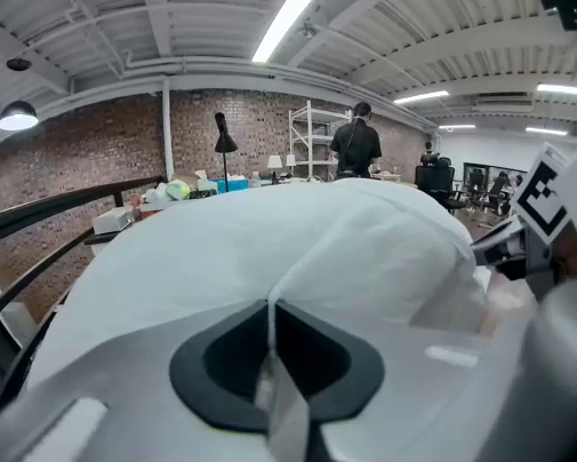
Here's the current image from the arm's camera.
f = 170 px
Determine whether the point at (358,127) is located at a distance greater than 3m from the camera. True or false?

false

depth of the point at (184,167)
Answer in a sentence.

From where the picture was taken, the point at (184,167) is about 2.34m away.

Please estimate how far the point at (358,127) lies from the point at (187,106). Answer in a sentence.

The straight-line distance between the point at (358,127) and the point at (187,106) is 2.53m.

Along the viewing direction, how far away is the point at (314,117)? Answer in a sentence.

In camera coordinates, the point at (314,117) has a depth of 2.74m.

